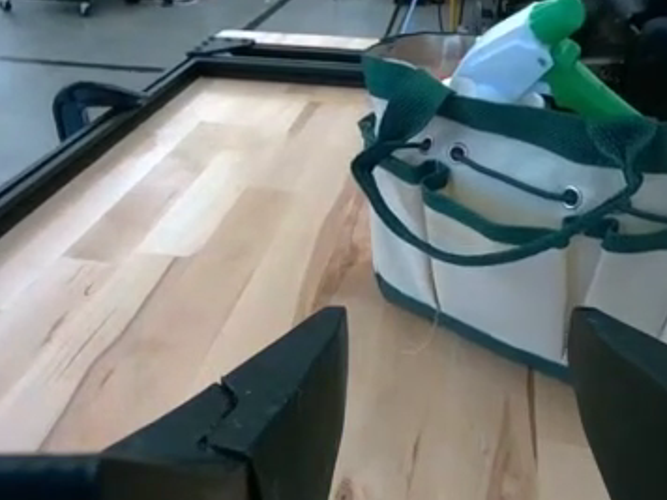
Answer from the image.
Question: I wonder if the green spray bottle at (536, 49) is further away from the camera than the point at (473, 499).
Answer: No.

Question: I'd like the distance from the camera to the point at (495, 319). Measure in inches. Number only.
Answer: 12.2

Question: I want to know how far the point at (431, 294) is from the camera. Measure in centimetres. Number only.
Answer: 33.1

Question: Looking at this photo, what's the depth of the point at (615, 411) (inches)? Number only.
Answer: 3.3

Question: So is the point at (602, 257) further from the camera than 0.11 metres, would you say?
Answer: Yes.

